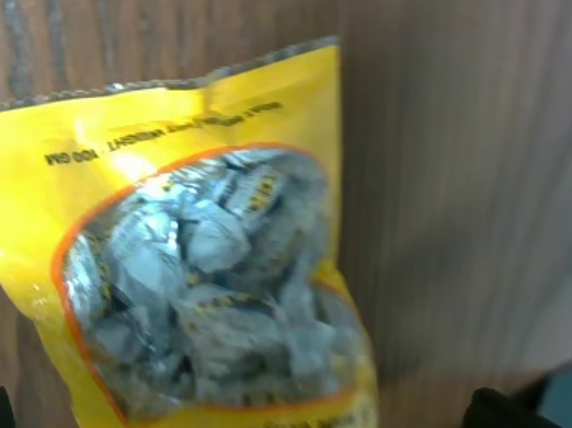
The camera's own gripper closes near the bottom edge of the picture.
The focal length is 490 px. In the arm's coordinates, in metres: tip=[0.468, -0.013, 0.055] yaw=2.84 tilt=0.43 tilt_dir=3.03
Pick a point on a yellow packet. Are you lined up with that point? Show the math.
Yellow packet: pixel (141, 196)
Spot straight below the gripper: (169, 319)
Error right in the image ≈ -0.004 m
Error up in the image ≈ 0.033 m
Image right, in the arm's axes = (cos(yaw), sin(yaw)) = (cos(2.84), sin(2.84)) = (-0.955, 0.297)
Image up, in the arm's axes = (-sin(yaw), cos(yaw)) = (-0.297, -0.955)
Move = error right * image right + error up * image up = -0.004 * (-0.955, 0.297) + 0.033 * (-0.297, -0.955) = (-0.006, -0.033) m
New position = tip + move = (0.468, -0.013) + (-0.006, -0.033) = (0.462, -0.046) m
Length of the move = sqrt((-0.006)^2 + (-0.033)^2) = 0.034 m
Lined up (within 0.02 m)? 0.034 >= 0.02, so no
